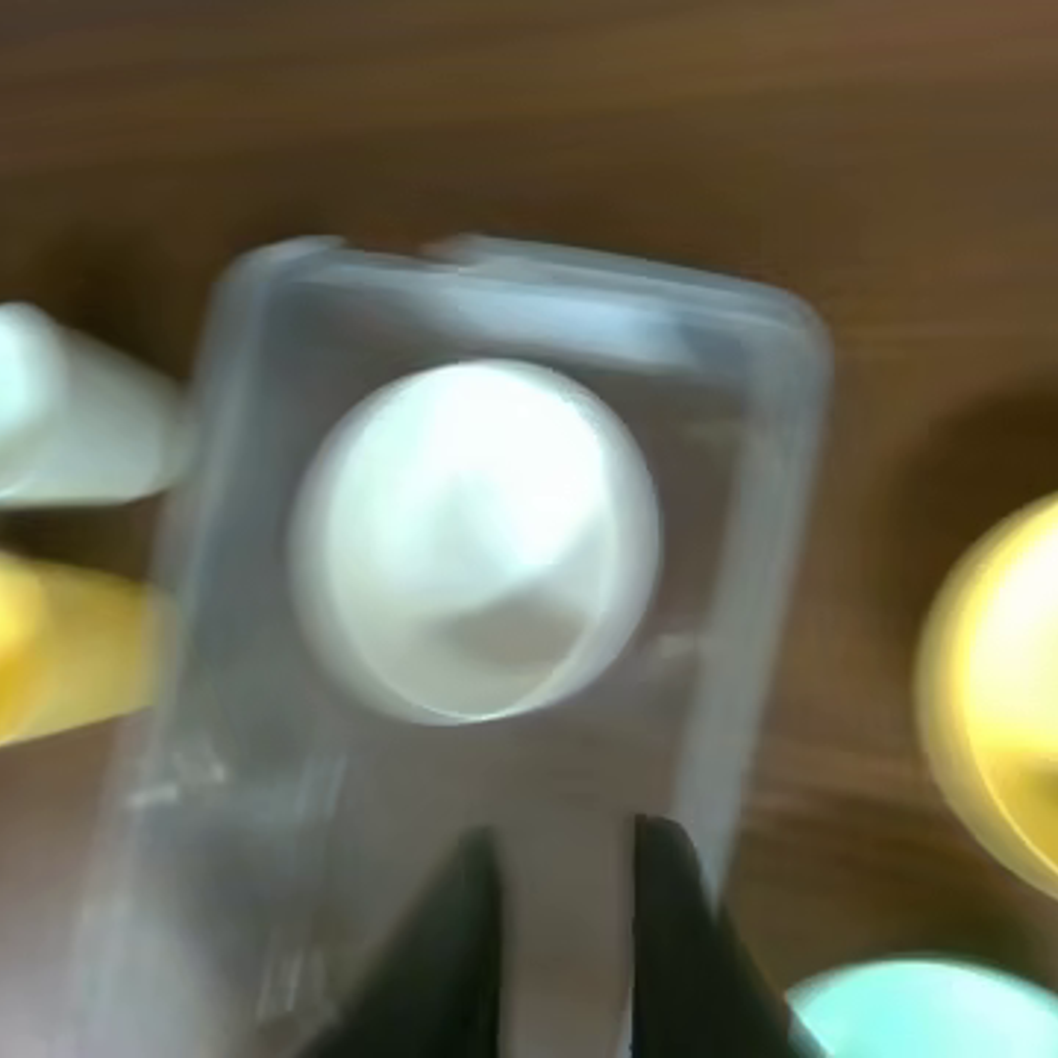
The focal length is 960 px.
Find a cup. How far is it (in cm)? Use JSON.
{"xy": [27, 633], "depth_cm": 37.0}
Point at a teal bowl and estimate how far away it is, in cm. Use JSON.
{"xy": [900, 1009], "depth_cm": 30.6}
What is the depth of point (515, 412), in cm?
32.9
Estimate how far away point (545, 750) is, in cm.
36.3
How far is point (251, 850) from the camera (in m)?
0.41
